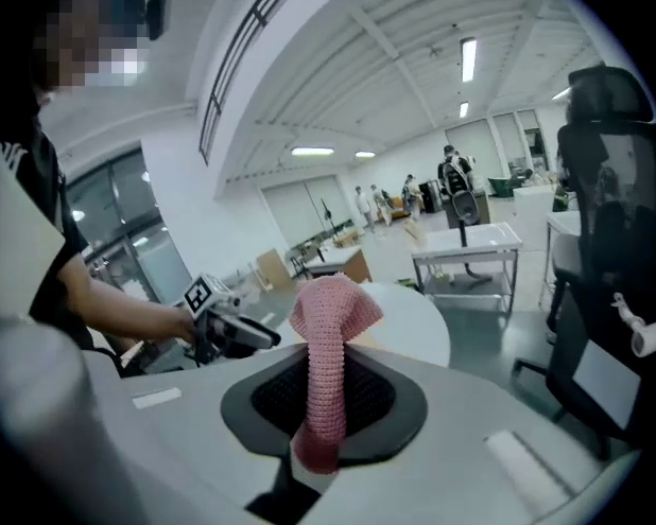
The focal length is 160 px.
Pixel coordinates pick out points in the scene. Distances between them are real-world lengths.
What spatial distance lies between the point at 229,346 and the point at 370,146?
584.1cm

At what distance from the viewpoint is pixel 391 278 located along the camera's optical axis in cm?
241.1

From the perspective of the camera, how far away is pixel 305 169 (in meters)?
4.901

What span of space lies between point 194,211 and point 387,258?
4.227 meters

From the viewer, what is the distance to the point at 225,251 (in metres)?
3.262

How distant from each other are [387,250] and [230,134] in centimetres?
350.9

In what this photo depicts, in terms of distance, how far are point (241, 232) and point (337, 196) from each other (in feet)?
12.854

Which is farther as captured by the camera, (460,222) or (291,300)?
(291,300)

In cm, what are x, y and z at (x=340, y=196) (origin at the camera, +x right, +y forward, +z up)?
(48.4, 606.8, 260.4)

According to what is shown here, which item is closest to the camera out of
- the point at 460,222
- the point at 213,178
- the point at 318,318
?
the point at 318,318

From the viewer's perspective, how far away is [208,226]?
3019 millimetres

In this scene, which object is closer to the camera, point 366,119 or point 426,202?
point 366,119

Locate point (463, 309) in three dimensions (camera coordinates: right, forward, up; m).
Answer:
(1.063, 1.016, -0.365)

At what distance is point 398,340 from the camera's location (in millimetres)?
301

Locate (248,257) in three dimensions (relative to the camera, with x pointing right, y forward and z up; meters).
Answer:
(-1.902, 3.626, 0.130)

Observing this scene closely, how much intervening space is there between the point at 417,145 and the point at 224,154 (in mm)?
5750

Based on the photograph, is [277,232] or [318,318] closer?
[318,318]

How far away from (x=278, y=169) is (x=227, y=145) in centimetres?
248.8

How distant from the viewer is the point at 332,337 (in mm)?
78

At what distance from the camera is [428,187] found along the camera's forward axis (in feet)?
14.580

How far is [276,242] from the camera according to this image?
4.179 m

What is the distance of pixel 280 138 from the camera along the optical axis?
7.427 ft

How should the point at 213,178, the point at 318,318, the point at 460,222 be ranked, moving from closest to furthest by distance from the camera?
the point at 318,318, the point at 460,222, the point at 213,178
